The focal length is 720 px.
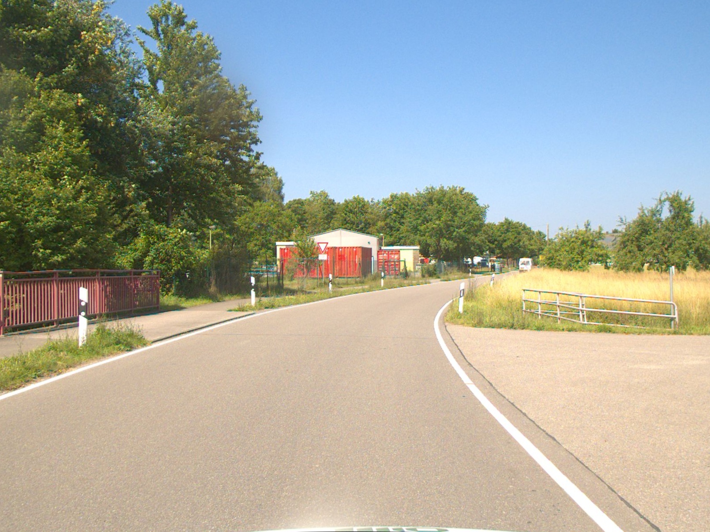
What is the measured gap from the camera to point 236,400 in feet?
26.3

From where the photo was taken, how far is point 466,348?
1388 centimetres

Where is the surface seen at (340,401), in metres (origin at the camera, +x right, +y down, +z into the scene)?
(-0.17, 1.46, 8.10)

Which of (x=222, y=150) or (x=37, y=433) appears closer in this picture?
(x=37, y=433)

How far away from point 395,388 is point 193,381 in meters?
2.61

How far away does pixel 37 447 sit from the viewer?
6.03m

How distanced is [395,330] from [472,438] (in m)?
11.1

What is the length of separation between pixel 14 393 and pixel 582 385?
23.5 feet

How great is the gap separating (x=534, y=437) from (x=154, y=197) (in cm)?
2810

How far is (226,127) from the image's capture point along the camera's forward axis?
108 feet

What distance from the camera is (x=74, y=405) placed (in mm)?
7678

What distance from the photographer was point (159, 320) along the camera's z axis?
18.4m

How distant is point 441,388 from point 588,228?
6367 cm

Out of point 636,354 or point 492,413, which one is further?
point 636,354

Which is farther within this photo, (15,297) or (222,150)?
(222,150)

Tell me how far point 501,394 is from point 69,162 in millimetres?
14572

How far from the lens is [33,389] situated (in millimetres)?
8649

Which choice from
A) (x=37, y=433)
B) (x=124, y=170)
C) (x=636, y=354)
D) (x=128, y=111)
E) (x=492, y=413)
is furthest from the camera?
(x=128, y=111)

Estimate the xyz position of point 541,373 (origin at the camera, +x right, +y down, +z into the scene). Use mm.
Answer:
(2797, 1533, 10759)

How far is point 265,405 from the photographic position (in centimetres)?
779

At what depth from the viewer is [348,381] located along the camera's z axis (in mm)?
9570

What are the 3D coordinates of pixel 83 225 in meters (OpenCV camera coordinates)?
(-7.05, -0.99, 18.55)

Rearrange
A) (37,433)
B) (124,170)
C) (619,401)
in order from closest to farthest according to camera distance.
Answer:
(37,433)
(619,401)
(124,170)
